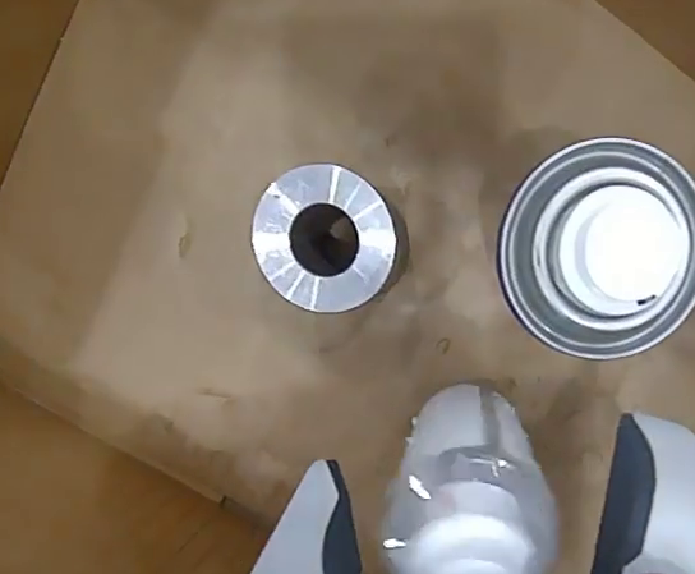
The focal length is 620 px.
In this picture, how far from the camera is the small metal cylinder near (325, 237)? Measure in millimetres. Close to 200 millimetres.
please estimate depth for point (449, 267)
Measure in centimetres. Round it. Somewhere near 22 centimetres.
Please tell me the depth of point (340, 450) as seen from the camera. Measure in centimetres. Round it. About 24 centimetres.
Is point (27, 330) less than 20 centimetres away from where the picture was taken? No.
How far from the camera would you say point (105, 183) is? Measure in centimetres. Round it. Looks like 25 centimetres.
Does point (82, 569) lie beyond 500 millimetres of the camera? No.
